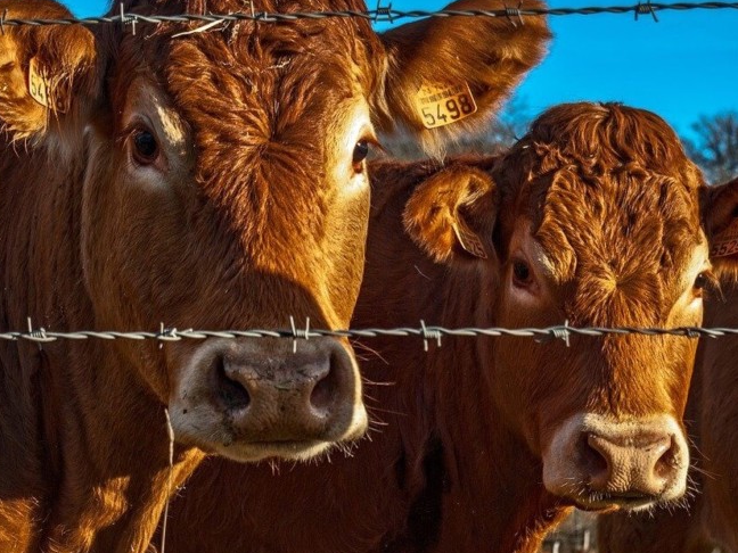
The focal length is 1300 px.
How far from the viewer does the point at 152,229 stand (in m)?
3.97

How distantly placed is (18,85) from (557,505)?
2902mm

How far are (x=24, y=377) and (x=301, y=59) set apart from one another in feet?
4.71

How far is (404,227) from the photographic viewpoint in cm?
549

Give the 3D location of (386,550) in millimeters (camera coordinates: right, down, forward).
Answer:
(76, 1183, 5633)

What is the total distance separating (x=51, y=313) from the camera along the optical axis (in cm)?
445

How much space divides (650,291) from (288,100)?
1.84 meters

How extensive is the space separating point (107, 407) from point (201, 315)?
2.54ft

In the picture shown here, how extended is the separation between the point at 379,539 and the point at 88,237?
2080 mm

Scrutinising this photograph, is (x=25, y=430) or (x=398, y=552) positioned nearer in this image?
(x=25, y=430)

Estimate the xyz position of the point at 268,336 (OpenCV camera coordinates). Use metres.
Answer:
(-0.27, 0.16, 3.48)

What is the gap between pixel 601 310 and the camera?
500cm

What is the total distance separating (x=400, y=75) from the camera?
476 centimetres

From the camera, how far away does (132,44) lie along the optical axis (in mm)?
4127

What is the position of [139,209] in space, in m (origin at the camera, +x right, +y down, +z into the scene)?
(-0.71, -0.21, 4.01)

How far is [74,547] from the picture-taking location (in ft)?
14.2

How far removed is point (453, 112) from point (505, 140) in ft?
6.38

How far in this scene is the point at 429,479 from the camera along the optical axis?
19.0 ft

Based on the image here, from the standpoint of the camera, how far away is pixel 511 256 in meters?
5.46

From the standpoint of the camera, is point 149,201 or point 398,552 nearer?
point 149,201

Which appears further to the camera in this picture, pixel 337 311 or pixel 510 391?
pixel 510 391
